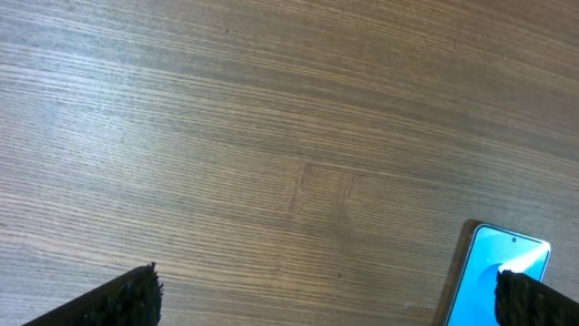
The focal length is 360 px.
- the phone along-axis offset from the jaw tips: 6.1 in
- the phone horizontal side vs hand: right
